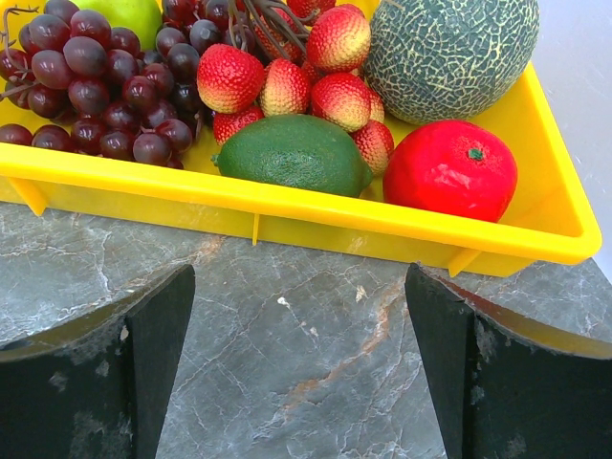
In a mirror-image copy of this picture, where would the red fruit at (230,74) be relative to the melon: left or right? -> Right
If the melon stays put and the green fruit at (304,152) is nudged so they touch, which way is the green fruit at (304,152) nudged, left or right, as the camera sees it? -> Right
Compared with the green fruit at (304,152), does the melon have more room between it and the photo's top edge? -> No
